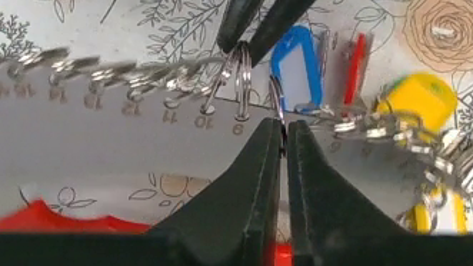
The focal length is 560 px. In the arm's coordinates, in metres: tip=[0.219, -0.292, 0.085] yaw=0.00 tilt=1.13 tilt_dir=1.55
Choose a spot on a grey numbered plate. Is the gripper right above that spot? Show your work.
Grey numbered plate: pixel (36, 133)
Spot straight below the gripper: (276, 152)
Error right in the picture ~ -0.077 m
Error up in the picture ~ 0.002 m
Picture right, in the arm's axes = (cos(yaw), sin(yaw)) = (cos(0.00), sin(0.00)) = (1.000, 0.000)
Picture up, in the arm's axes = (-sin(yaw), cos(yaw)) = (0.000, 1.000)
Move = error right * picture right + error up * picture up = -0.077 * (1.000, 0.000) + 0.002 * (0.000, 1.000) = (-0.077, 0.002) m
New position = tip + move = (0.219, -0.292) + (-0.077, 0.002) = (0.142, -0.290) m
Distance to move = sqrt((-0.077)**2 + 0.002**2) = 0.077 m
Lined up (within 0.02 m)? 0.077 >= 0.02, so no
